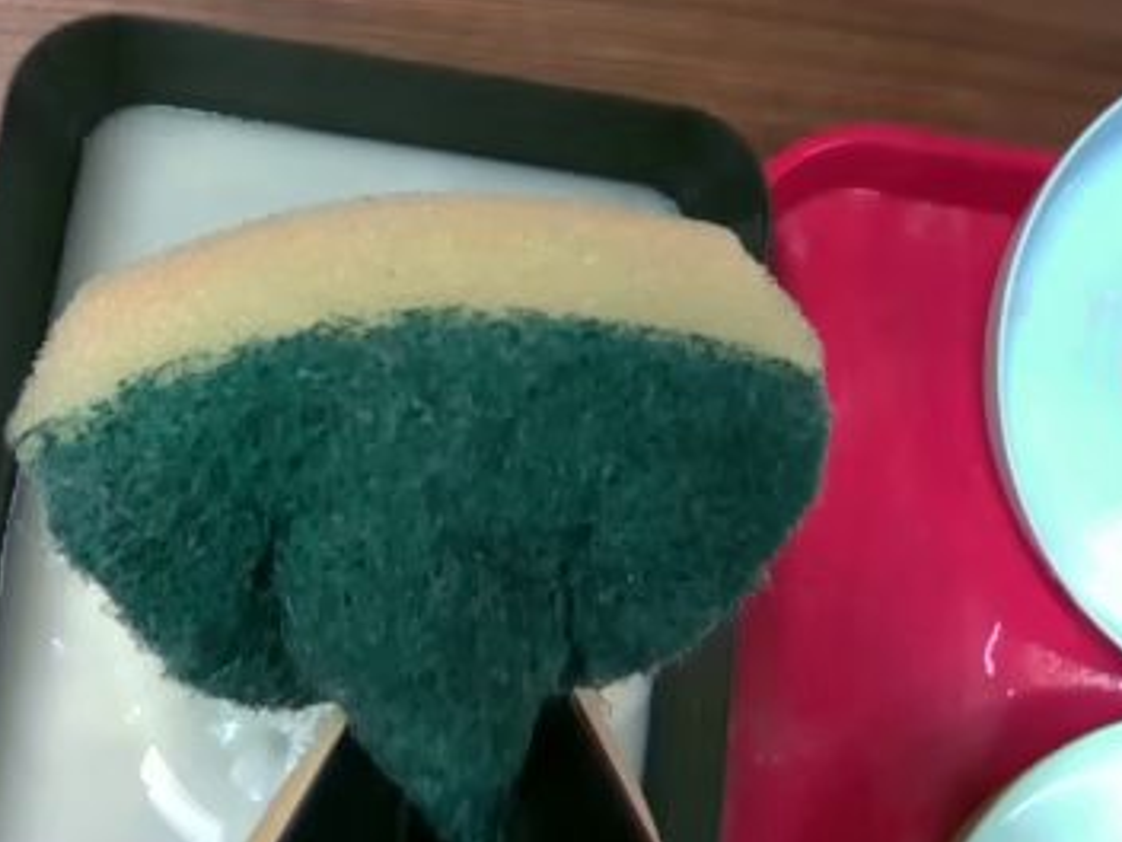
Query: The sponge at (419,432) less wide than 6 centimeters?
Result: Yes.
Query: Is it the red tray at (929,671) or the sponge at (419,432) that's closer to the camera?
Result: sponge
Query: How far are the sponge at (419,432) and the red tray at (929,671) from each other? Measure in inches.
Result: 10.5
